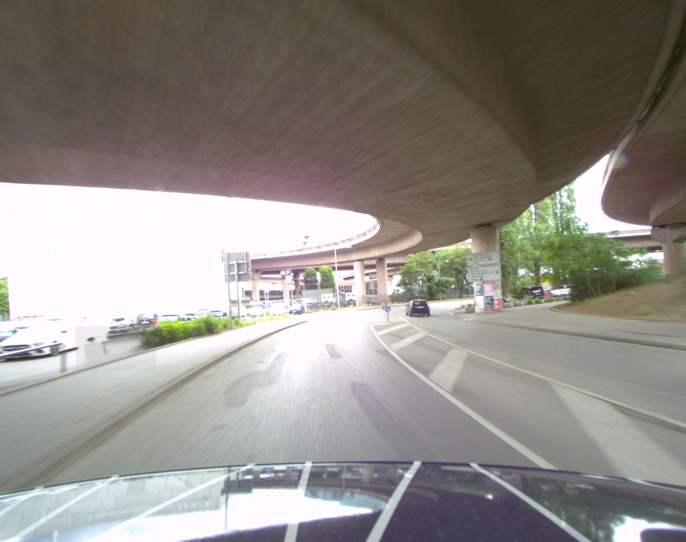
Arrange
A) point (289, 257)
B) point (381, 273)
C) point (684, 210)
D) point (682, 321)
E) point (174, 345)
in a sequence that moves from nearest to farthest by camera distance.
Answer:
point (174, 345)
point (682, 321)
point (684, 210)
point (381, 273)
point (289, 257)

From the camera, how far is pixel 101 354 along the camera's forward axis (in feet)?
41.7

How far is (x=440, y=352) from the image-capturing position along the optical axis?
995 cm

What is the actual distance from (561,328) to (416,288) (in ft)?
179

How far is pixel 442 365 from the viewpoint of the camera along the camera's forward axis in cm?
792

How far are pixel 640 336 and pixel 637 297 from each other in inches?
485

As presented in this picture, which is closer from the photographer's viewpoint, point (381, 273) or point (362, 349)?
point (362, 349)

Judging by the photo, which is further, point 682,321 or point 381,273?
point 381,273

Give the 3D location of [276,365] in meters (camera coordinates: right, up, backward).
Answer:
(-1.82, -2.53, -8.30)

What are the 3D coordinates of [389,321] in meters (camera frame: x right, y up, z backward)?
(2.98, -3.47, -21.94)

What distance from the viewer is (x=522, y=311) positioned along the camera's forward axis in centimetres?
2639

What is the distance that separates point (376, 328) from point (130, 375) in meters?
12.6

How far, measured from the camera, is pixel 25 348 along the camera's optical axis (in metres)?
11.3

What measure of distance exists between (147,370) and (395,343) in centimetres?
805

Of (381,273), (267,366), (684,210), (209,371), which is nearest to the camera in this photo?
(209,371)

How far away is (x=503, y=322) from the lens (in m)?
18.5

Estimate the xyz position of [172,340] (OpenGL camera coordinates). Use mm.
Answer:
(-7375, -2956, -12938)

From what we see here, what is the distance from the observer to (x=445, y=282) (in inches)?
2826

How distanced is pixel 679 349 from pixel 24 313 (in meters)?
72.2

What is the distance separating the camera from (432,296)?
7402cm

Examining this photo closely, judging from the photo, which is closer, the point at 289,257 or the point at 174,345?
the point at 174,345

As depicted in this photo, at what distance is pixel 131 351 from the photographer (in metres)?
13.0

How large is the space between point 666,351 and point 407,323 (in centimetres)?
1175
